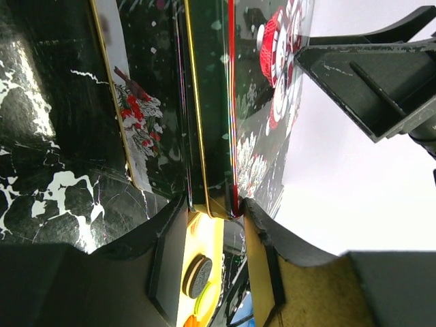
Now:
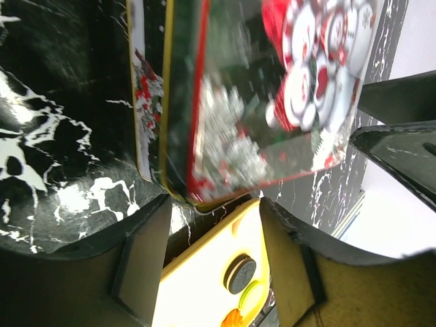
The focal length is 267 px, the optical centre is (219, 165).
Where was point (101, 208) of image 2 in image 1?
[60, 212]
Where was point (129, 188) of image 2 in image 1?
[94, 185]
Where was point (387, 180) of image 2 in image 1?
[302, 173]
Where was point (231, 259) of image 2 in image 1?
[189, 261]
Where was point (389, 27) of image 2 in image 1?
hidden
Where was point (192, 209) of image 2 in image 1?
hidden
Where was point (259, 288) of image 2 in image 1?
[212, 289]
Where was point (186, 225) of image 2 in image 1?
hidden
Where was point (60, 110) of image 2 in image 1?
[11, 75]
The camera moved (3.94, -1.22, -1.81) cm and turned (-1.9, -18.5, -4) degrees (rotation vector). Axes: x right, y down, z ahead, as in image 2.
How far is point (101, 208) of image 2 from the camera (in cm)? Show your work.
Same point in image 1: (60, 212)
Lens distortion: small
Without the rotation = (60, 212) rotated by (1.9, 18.5, 4) degrees = (159, 191)
Parallax in x = 159 − 101 = 58 px
Pixels from centre = 159 − 219 = -60 px
Depth = (focal length × move right − pixels from centre × move ahead) ÷ parallax = (267 × 3.94 − (-60) × (-1.81)) ÷ 58 = (1051.98 − 108.6) ÷ 58 = 943.38 ÷ 58 = 16.3 cm
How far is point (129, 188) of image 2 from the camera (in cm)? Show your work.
Same point in image 1: (94, 185)
Lens distortion: small
Without the rotation = (94, 185) rotated by (1.9, 18.5, 4) degrees = (188, 170)
Parallax in x = 188 − 129 = 59 px
Pixels from centre = 188 − 219 = -31 px
Depth = (focal length × move right − pixels from centre × move ahead) ÷ parallax = (267 × 3.94 − (-31) × (-1.81)) ÷ 59 = (1051.98 − 56.11) ÷ 59 = 995.87 ÷ 59 = 16.9 cm
